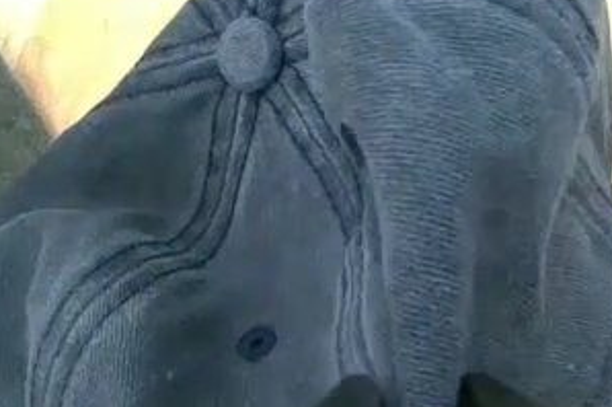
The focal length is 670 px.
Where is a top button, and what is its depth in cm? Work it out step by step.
Pixel: (247, 44)
Endpoints: (249, 17), (249, 91)
Apparent span = 91 − 17 = 74 px
Real span ≈ 1.7 cm
Depth = focal length × real span ÷ apparent span = 670 × 1.7 ÷ 74 = 15.4 cm
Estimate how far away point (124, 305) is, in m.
0.14
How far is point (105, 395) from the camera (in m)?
0.14
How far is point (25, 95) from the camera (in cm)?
19.1
